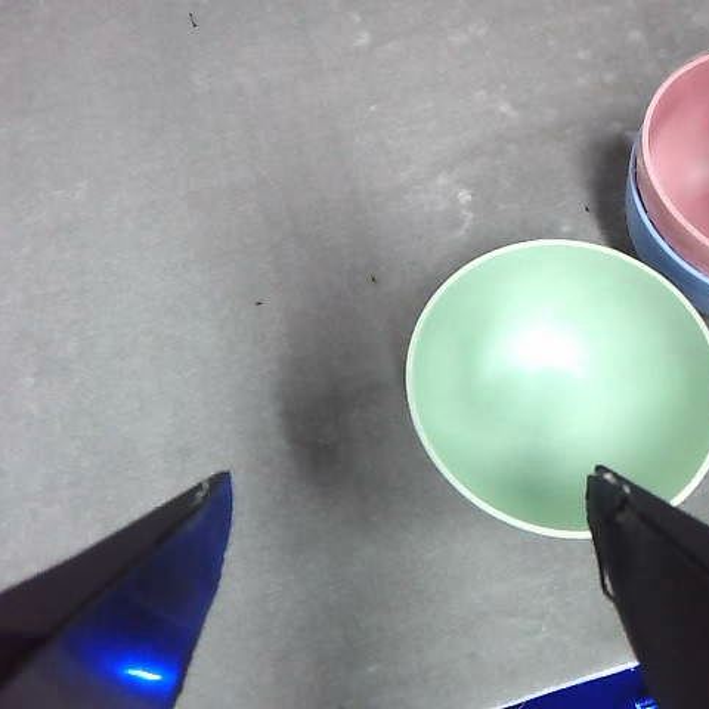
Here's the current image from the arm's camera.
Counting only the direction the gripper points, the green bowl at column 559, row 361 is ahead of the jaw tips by 0.25 metres.
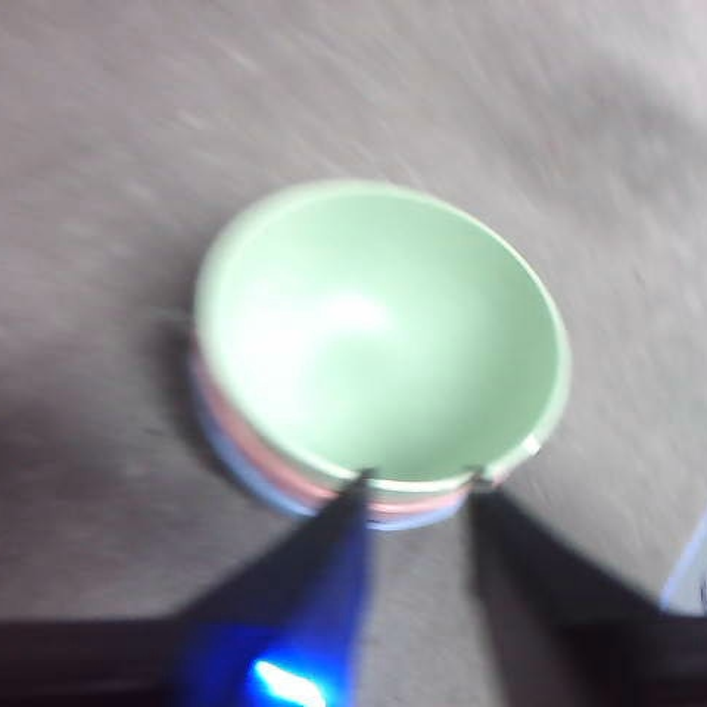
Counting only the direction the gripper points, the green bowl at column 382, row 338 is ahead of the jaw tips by 0.22 metres.
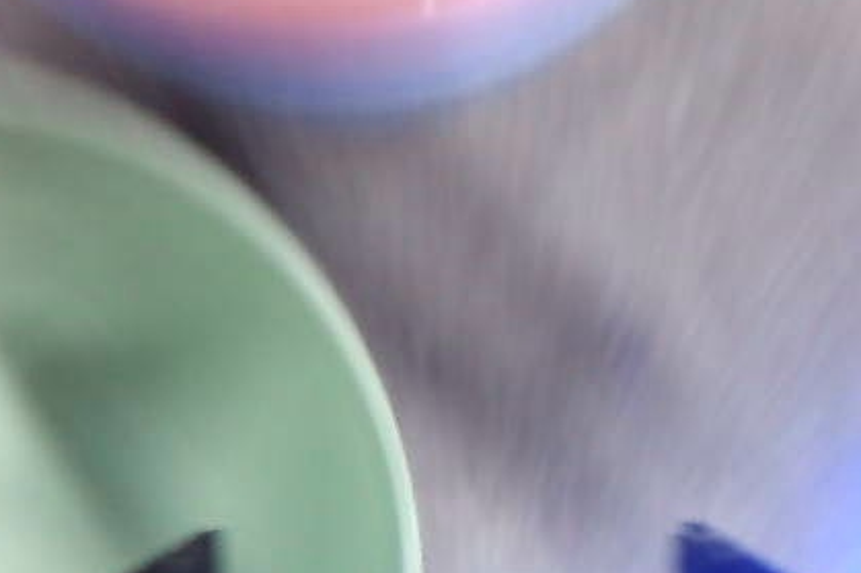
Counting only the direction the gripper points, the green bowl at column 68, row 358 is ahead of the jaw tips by 0.08 metres.
